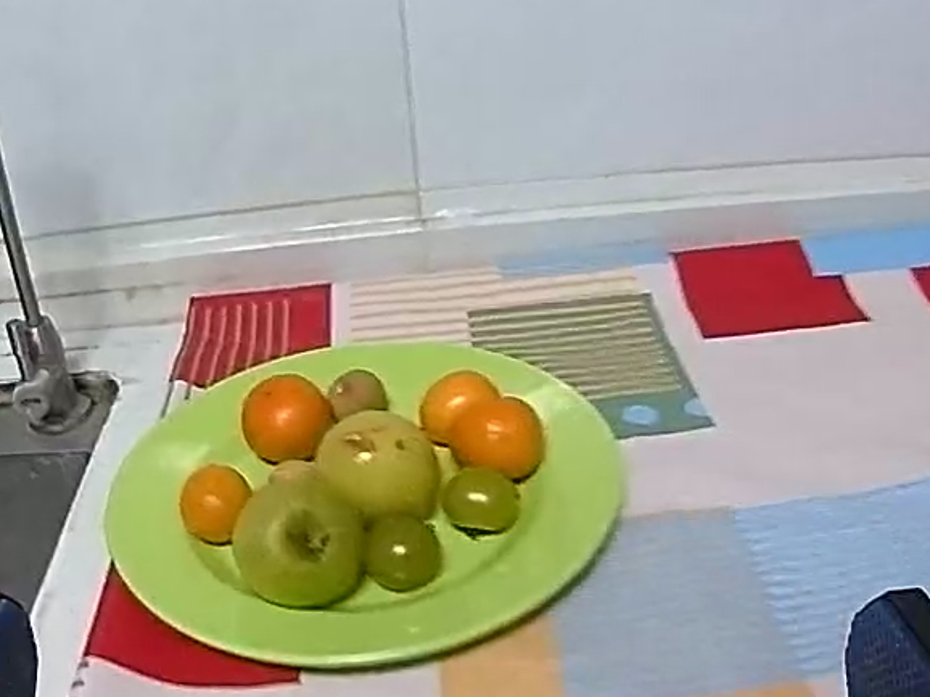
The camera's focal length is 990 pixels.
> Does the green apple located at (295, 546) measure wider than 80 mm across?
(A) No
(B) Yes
A
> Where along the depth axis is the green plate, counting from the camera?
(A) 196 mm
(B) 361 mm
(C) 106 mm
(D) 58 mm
B
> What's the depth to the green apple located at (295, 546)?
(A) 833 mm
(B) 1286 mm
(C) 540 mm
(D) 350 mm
D
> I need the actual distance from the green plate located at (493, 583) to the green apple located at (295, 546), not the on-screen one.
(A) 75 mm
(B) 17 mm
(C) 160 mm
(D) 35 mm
A
